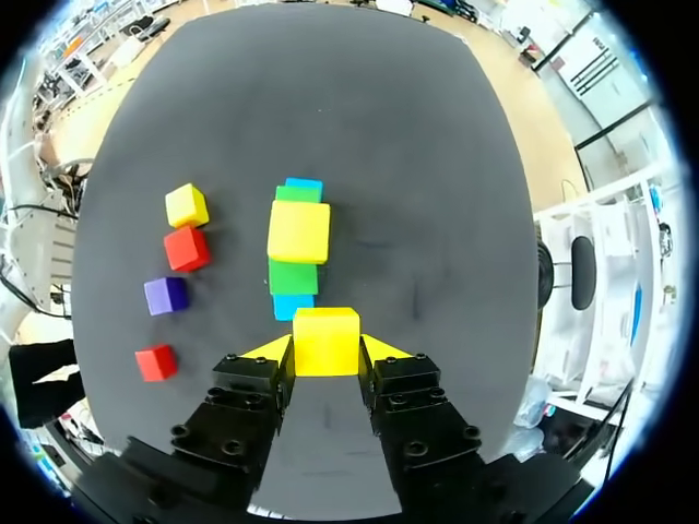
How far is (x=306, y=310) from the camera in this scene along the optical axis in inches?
4.55

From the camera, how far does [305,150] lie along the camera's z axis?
0.22 m

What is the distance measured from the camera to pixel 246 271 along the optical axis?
197 millimetres

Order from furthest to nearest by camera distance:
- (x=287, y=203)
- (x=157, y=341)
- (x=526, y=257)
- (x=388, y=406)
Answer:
(x=526, y=257)
(x=157, y=341)
(x=287, y=203)
(x=388, y=406)

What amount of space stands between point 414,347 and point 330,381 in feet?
0.29

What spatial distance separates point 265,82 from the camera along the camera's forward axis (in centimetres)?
22.3

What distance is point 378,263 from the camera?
21.1 cm

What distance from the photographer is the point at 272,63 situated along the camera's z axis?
22.8 centimetres

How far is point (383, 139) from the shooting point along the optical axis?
227 millimetres

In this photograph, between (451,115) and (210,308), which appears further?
(451,115)

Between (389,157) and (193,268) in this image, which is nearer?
(193,268)

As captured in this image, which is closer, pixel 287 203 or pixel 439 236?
pixel 287 203

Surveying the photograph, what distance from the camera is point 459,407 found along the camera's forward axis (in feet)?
0.66

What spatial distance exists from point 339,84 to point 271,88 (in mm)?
84

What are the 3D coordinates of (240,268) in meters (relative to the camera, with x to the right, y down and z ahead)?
(-0.085, 0.012, 0.197)

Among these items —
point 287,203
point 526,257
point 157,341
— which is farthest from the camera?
point 526,257

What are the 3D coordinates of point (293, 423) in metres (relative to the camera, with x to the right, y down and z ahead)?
(-0.041, 0.168, 0.182)

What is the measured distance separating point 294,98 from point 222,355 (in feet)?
0.94

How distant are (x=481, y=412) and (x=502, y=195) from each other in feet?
0.94

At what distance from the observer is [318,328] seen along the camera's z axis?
10.0 cm

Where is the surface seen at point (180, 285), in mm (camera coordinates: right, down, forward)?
(-144, 29, 181)

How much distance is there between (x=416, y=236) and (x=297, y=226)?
142 mm

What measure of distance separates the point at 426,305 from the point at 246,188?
0.21m
